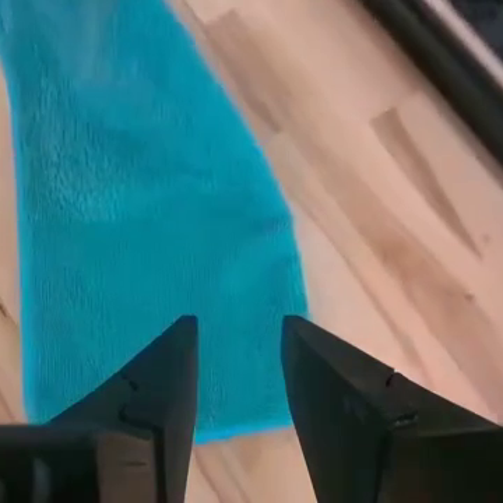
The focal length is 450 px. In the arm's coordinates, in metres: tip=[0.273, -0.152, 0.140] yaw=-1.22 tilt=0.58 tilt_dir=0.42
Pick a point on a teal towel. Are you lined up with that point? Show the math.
Teal towel: at (157, 242)
Where the gripper would land: (229, 343)
Error right in the picture ≈ -0.042 m
Error up in the picture ≈ 0.059 m
Picture right, in the arm's axes = (cos(yaw), sin(yaw)) = (cos(-1.22), sin(-1.22)) = (0.344, -0.939)
Picture up, in the arm's axes = (-sin(yaw), cos(yaw)) = (0.939, 0.344)
Move = error right × picture right + error up × picture up = -0.042 × (0.344, -0.939) + 0.059 × (0.939, 0.344) = (0.041, 0.060) m
Target = tip + move = (0.273, -0.152) + (0.041, 0.060) = (0.314, -0.092) m
Distance to move = √(0.041² + 0.060²) = 0.073 m
Lined up (within 0.02 m)? 0.073 ≥ 0.02, so no
